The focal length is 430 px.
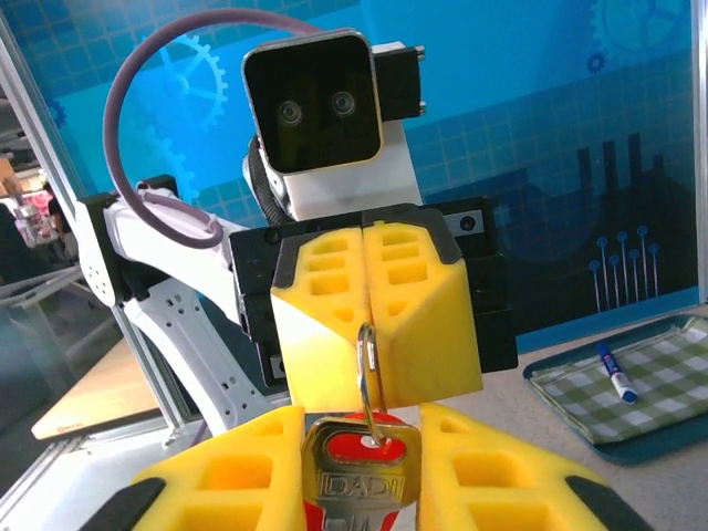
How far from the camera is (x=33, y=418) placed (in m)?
2.90

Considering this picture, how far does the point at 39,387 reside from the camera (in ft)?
9.74

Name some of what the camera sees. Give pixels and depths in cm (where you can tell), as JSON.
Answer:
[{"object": "silver key", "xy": [360, 482], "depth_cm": 8.1}, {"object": "keyring", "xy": [364, 371]}]

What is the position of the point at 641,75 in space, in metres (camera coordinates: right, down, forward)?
(0.454, -0.309, 0.682)

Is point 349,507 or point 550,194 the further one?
point 550,194

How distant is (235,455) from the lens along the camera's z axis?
0.236ft

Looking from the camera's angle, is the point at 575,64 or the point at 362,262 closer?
the point at 362,262

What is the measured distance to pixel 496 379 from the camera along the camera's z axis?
0.69m

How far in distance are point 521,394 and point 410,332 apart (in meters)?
0.62

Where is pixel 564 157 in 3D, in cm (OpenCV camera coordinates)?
(34.7, -18.7, 71.5)

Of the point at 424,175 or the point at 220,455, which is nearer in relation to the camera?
the point at 220,455

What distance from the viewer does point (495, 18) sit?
2.119 ft

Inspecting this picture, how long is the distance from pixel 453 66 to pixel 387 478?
27.38 inches

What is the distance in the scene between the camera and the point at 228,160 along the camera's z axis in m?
0.69

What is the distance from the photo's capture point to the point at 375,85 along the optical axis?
14.5cm

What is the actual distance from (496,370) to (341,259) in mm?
76

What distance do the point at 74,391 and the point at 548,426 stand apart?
1.01 m

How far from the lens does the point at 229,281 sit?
1.046ft
